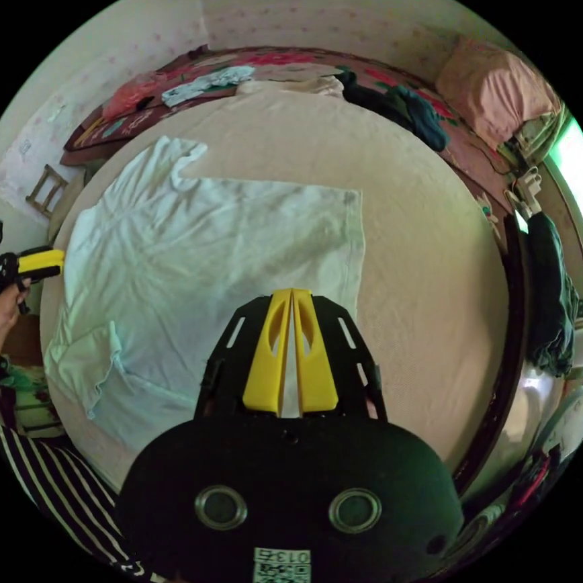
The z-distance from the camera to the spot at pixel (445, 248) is 24 cm.
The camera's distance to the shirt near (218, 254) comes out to 23 cm.
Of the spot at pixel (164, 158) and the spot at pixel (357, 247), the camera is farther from the spot at pixel (164, 158).
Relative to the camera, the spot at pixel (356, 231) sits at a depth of 24 cm.
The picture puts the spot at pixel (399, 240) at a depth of 24 cm.
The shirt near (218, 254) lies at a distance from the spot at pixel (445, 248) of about 35 cm.
